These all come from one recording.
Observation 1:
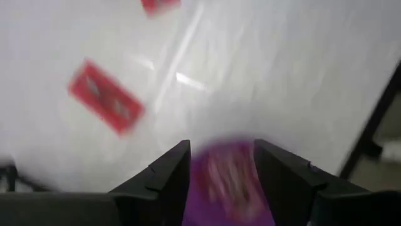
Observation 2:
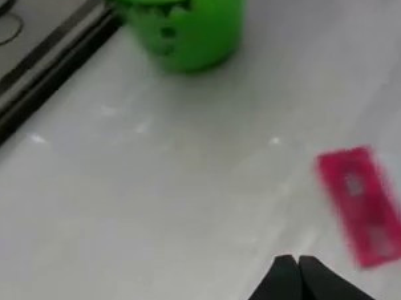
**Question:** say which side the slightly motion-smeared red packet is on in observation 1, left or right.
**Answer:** left

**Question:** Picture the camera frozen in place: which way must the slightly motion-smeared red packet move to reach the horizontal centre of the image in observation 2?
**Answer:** left

